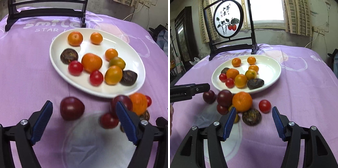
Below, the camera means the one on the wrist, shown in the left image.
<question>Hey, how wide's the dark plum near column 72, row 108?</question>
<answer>The dark plum near column 72, row 108 measures 4.0 centimetres across.</answer>
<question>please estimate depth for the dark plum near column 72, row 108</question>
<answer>The dark plum near column 72, row 108 lies at roughly 14.5 centimetres from the camera.</answer>
